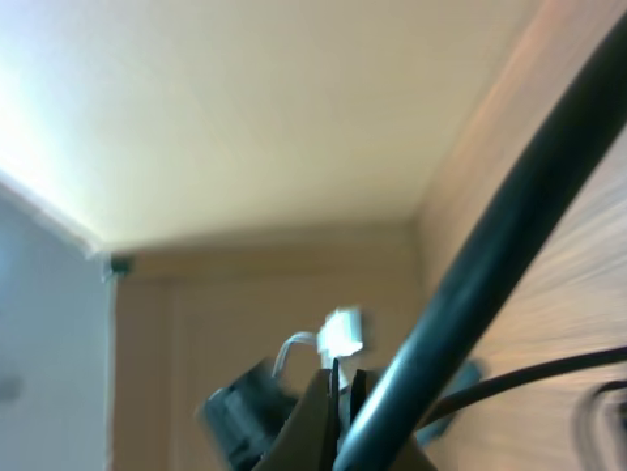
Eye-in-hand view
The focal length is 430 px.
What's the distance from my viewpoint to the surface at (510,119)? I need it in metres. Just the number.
0.490
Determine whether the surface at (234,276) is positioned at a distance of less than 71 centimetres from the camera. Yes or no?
no
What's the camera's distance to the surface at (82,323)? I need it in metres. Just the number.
2.843
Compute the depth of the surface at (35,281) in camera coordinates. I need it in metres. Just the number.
2.906
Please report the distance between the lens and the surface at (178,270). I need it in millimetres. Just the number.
1054
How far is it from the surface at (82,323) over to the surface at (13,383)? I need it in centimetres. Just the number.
52.2
